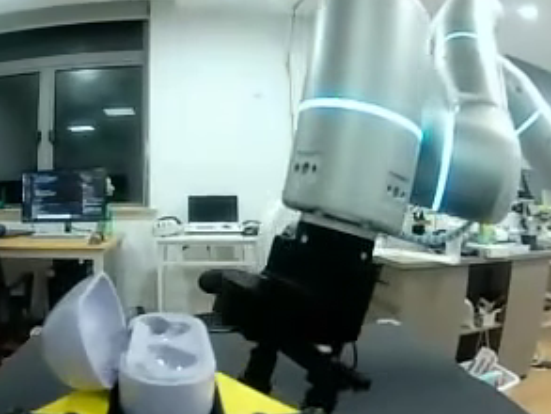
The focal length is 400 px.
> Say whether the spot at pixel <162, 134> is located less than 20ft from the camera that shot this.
Yes
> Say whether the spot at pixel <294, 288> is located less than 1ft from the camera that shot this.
Yes
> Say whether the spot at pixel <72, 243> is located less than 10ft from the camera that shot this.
Yes
